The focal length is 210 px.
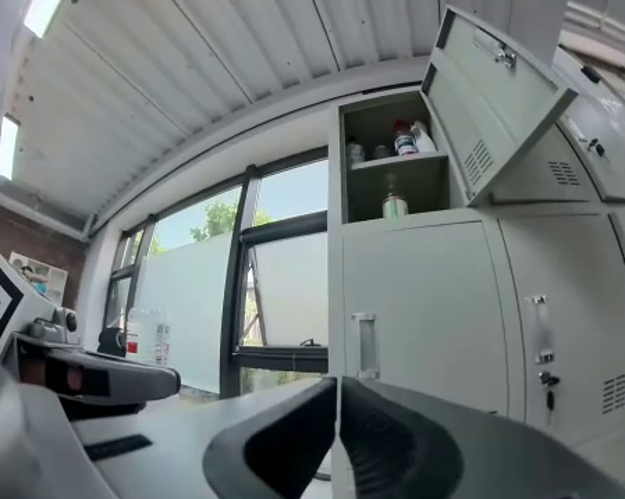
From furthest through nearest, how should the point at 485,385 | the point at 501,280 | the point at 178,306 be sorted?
the point at 178,306
the point at 501,280
the point at 485,385

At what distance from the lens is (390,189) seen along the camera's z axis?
51.6 cm

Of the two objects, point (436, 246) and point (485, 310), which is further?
point (436, 246)

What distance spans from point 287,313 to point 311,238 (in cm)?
51.8

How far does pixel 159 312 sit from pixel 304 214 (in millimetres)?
1046

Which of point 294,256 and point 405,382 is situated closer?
point 405,382

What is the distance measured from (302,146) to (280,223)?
2.227 ft

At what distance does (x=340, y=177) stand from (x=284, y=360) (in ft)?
3.345

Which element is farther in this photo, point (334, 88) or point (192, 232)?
point (192, 232)

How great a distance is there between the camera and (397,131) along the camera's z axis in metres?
0.601

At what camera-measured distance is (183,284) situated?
179.3cm

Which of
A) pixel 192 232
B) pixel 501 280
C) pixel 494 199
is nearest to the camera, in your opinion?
pixel 501 280

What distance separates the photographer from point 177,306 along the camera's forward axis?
5.688 ft

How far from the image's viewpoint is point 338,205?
0.436m

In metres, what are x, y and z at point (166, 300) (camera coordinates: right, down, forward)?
(-1.443, 0.466, 1.837)

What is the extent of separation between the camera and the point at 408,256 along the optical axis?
0.335 metres

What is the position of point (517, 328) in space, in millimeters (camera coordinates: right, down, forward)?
(309, 114, 218)

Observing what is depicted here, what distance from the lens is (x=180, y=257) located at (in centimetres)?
193.7

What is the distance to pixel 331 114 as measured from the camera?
1.909 ft

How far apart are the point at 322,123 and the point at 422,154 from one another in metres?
1.167

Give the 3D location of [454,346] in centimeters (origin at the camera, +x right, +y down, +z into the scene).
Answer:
(21.2, 14.3, 25.1)

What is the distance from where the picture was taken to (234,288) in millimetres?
1386

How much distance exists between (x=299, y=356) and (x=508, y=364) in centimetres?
101.3
